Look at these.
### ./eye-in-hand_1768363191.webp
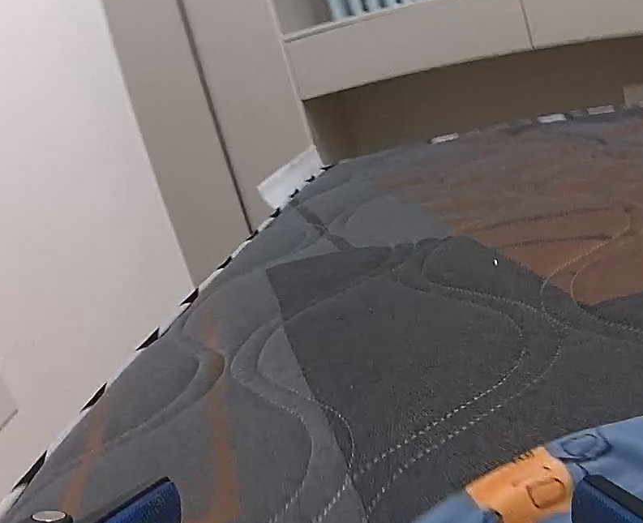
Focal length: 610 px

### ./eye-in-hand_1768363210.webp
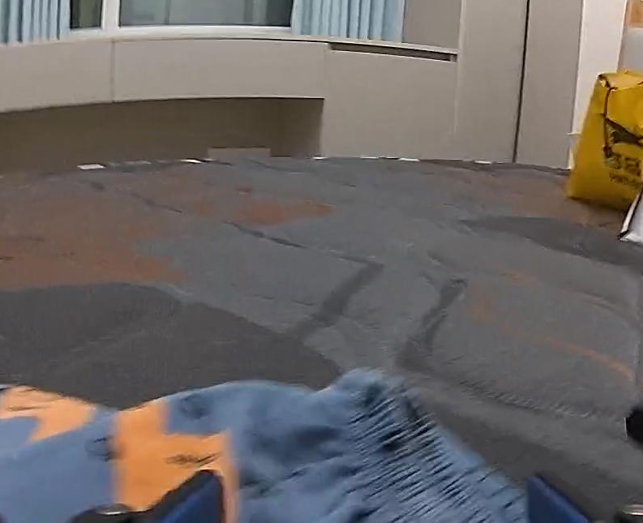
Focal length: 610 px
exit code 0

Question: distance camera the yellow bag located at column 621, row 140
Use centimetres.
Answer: 88.2

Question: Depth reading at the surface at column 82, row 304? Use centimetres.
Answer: 45.9

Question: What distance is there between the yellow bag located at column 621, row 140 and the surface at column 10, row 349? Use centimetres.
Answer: 89.4

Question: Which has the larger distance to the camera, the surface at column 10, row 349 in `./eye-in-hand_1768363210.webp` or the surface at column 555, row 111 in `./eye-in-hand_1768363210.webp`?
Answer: surface at column 555, row 111 in `./eye-in-hand_1768363210.webp`

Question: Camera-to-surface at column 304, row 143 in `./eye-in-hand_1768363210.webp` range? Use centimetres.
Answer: 201.8

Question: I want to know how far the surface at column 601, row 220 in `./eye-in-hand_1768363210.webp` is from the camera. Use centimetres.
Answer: 91.4

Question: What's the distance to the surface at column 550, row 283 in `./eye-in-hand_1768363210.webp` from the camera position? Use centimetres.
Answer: 55.8

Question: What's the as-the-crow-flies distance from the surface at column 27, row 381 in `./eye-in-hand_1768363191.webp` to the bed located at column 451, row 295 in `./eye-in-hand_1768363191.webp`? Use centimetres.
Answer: 113.9

